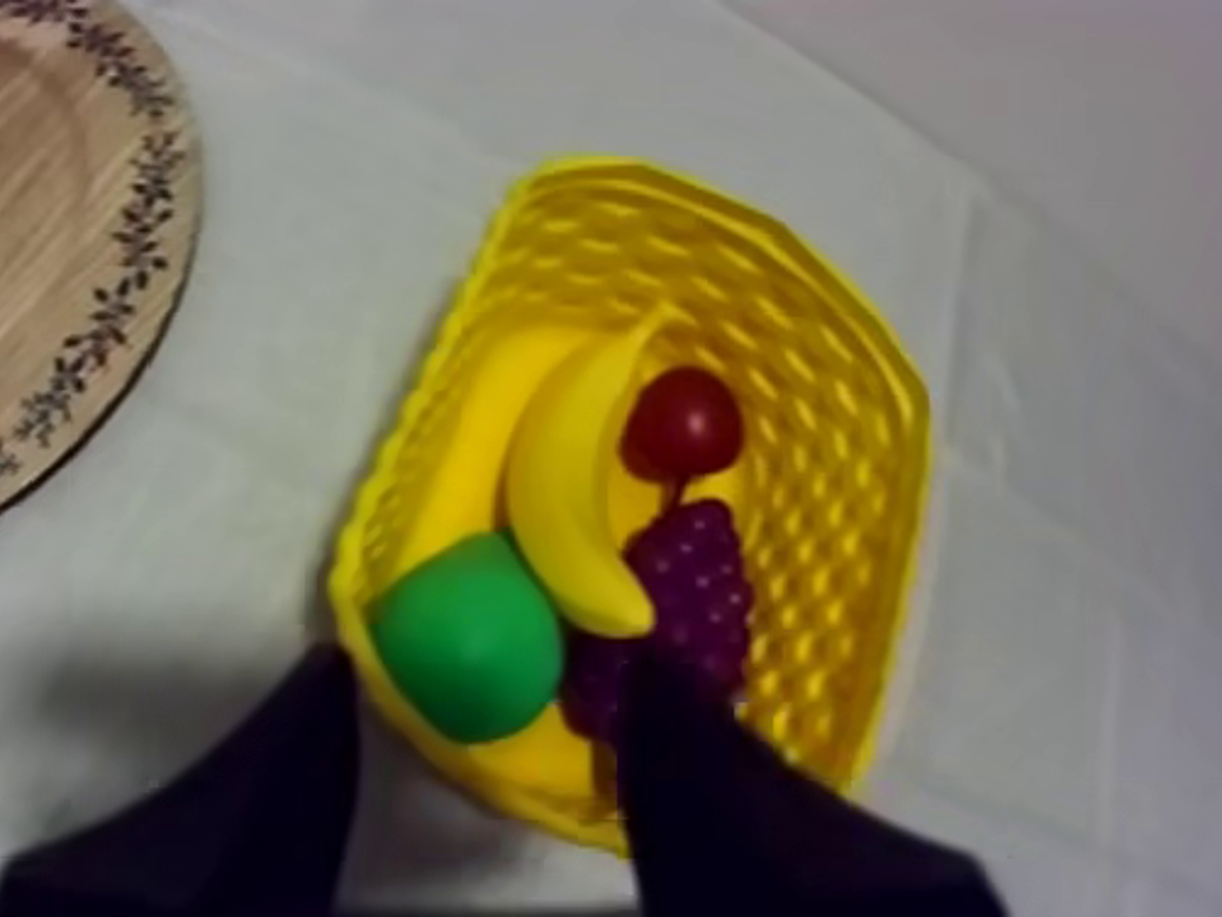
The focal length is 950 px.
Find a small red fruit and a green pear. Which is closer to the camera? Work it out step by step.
Small red fruit: at (681, 428), depth ~ 36.3 cm
Green pear: at (464, 640), depth ~ 28.9 cm
Compare the depths: 28.9 < 36.3
Closer: green pear
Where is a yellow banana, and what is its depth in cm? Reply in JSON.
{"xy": [564, 488], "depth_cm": 33.2}
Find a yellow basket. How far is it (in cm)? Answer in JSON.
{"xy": [854, 342], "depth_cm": 34.1}
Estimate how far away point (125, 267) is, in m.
0.336
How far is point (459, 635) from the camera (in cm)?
28.9
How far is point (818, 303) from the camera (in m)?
0.340
